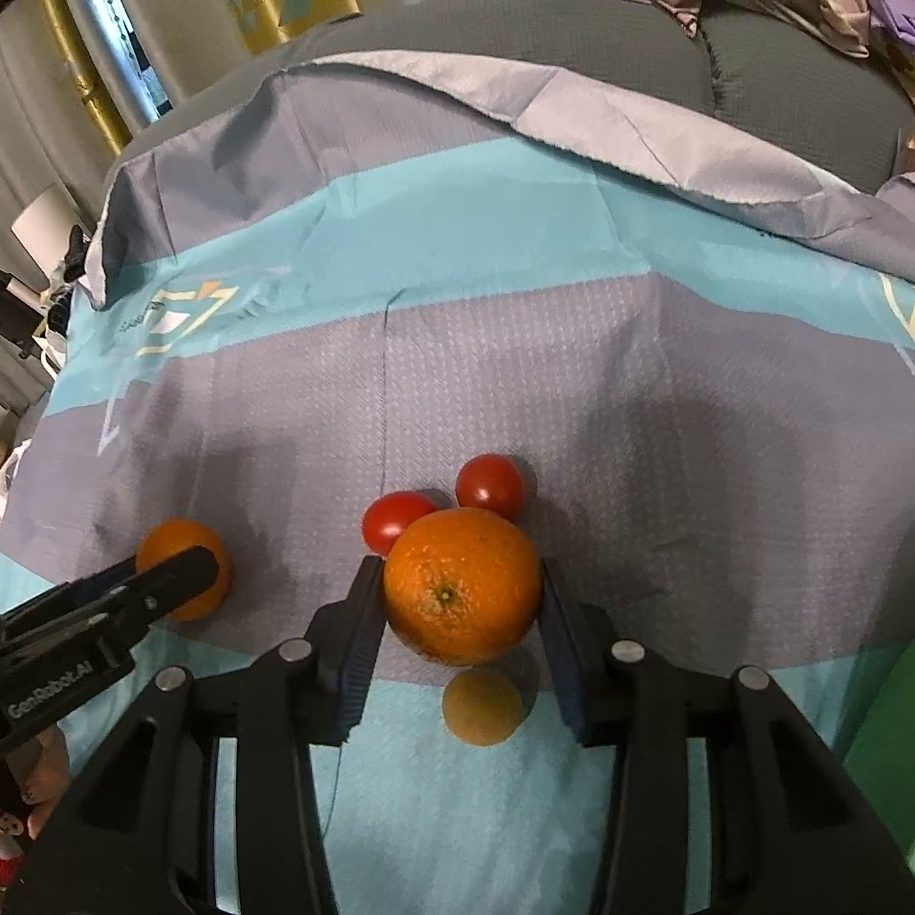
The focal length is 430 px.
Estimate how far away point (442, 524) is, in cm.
10.9
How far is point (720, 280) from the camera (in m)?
0.187
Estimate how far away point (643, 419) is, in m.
0.143
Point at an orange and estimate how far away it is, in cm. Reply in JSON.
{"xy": [462, 583], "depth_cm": 9.8}
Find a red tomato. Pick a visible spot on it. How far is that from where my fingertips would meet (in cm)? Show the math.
Where the fingertips would meet: pixel (469, 580), depth ≈ 12.9 cm
Red tomato: pixel (383, 522), depth ≈ 15.7 cm
Ahead = object depth - fingertip depth = 15.7 - 12.9 = 2.8 cm
Right of the fingertips ≈ -3.2 cm
Down from the fingertips ≈ -1.4 cm
Straight-line distance = √(ahead² + right² + down²) = √(2.8² + (-3.2)² + (-1.4)²) = 4.5 cm
